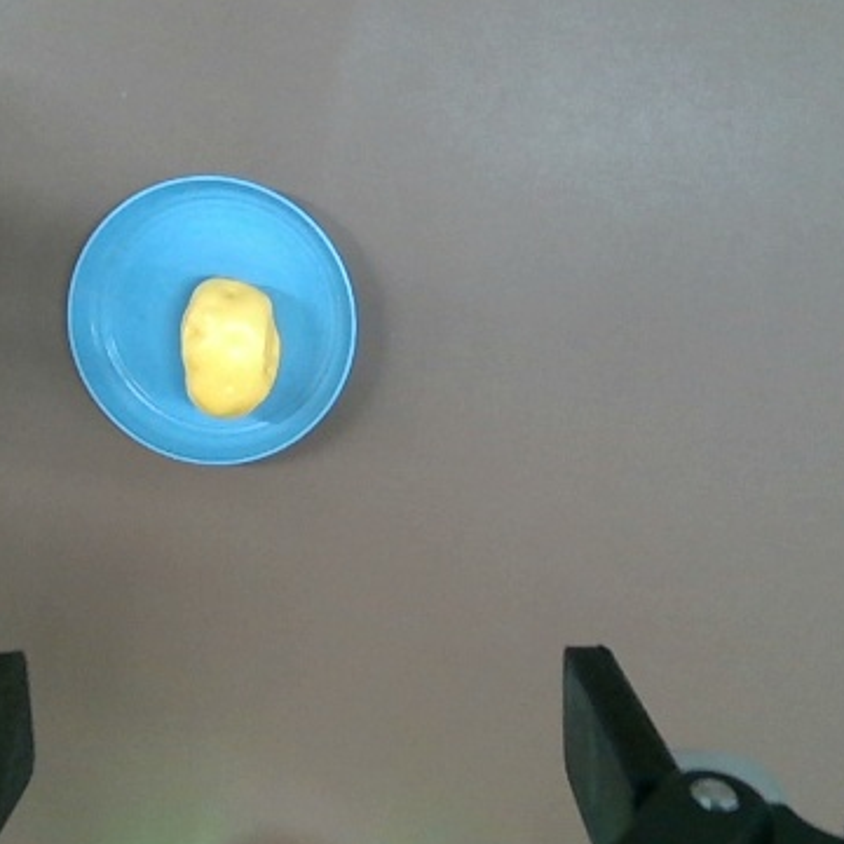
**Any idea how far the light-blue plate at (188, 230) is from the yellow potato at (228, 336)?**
roughly 89 mm

